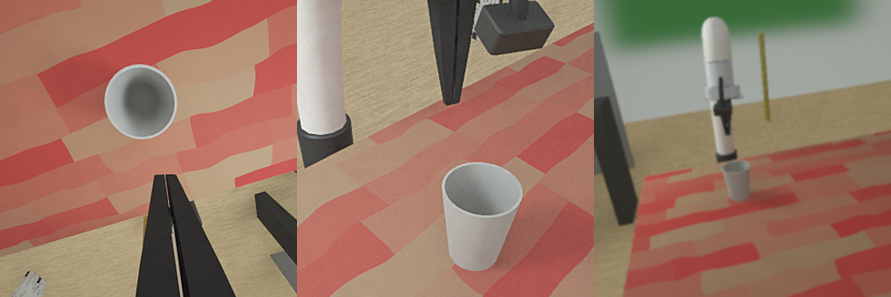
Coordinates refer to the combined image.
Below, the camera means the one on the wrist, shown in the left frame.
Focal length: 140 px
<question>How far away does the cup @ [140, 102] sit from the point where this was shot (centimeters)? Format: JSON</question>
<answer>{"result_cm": 26.5}</answer>
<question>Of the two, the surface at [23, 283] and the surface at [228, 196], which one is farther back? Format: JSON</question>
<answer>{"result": "surface at [23, 283]"}</answer>
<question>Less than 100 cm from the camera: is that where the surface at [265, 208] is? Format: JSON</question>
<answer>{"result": false}</answer>
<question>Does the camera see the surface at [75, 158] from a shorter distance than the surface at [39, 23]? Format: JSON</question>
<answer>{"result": false}</answer>
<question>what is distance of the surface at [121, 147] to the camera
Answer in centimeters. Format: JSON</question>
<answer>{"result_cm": 30.9}</answer>
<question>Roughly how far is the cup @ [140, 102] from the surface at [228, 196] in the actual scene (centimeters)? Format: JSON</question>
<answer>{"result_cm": 160.6}</answer>
